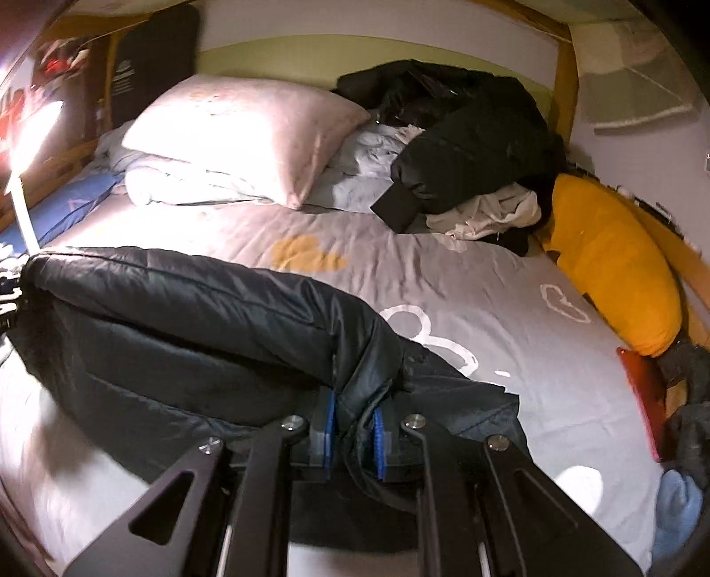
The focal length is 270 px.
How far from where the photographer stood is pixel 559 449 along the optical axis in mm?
193

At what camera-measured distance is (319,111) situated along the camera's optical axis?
573mm

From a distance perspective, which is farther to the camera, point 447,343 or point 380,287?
point 380,287

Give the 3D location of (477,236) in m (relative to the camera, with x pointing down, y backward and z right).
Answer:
(-0.147, -0.584, 0.290)

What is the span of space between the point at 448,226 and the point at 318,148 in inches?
14.32

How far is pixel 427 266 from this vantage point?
1.528 feet

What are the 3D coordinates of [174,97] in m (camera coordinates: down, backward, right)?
(-0.582, -0.493, -0.517)

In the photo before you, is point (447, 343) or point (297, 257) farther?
point (297, 257)

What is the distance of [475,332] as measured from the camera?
0.339 metres

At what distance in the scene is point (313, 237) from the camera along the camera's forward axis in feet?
1.684

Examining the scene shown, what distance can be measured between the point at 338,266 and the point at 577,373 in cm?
41.0

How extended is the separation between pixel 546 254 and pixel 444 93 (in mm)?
536

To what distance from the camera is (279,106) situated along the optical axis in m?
0.531

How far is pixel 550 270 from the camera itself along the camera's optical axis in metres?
0.541

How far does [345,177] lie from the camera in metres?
0.651

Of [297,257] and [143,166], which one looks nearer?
[297,257]

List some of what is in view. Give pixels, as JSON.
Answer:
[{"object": "yellow cushion", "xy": [608, 262]}]

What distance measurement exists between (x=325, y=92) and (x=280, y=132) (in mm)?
218
